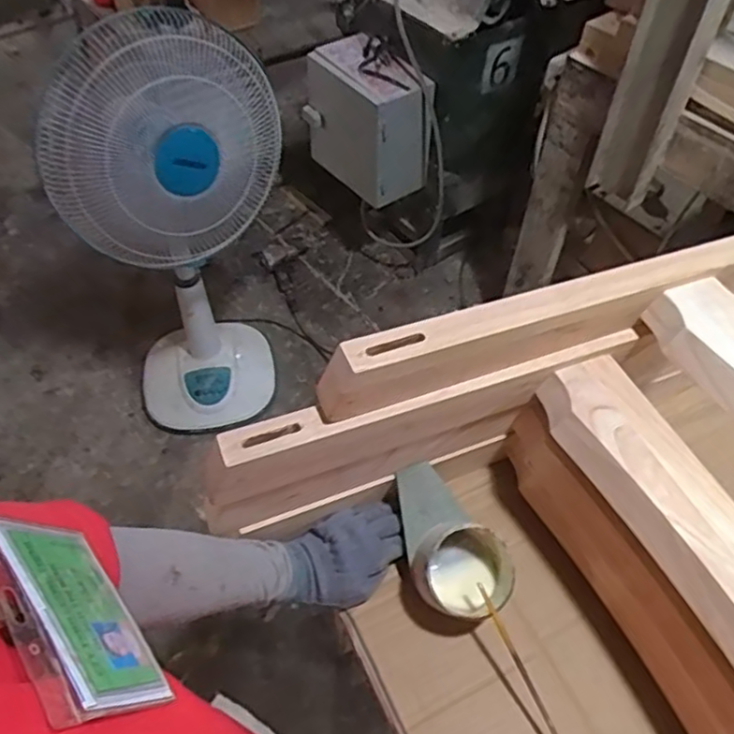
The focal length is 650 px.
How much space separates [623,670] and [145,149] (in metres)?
1.009

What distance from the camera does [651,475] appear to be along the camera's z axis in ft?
1.732

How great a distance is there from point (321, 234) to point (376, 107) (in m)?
0.628

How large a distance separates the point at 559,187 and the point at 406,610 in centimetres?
111.4

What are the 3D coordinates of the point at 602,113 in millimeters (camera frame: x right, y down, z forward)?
(455, -490, 1258)

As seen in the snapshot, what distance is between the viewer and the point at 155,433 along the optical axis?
5.496 feet

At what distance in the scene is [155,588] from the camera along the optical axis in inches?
17.69

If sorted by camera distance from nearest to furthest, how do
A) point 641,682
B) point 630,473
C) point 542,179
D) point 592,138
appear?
point 630,473
point 641,682
point 592,138
point 542,179

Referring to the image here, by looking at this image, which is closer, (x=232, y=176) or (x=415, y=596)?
(x=415, y=596)

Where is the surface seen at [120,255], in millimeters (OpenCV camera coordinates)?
(-472, -214, 1243)

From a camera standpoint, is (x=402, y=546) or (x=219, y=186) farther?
(x=219, y=186)

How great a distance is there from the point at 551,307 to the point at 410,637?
327 mm

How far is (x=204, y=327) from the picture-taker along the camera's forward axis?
5.505ft

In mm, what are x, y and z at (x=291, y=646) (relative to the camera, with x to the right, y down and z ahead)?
(-157, 583, 1356)

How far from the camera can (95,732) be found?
0.240 metres

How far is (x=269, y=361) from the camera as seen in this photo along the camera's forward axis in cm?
184.2

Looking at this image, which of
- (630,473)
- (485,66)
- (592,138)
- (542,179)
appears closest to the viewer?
(630,473)

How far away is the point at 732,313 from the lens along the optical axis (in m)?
0.570

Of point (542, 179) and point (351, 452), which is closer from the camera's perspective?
point (351, 452)

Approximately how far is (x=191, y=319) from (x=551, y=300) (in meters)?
1.266

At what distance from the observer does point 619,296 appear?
556 mm

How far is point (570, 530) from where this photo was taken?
0.619m

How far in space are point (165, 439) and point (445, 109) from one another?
1.103m
